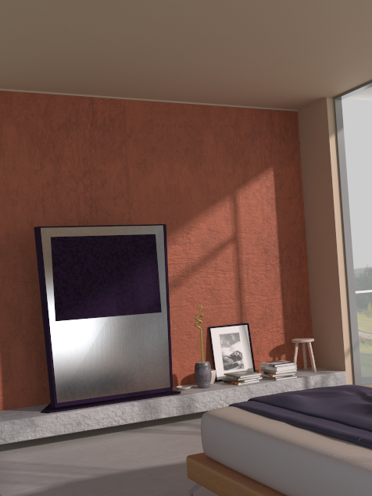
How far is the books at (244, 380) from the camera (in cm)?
685.9
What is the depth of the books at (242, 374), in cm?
685.4
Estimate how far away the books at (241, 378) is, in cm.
684.9
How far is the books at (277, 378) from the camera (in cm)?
701.8
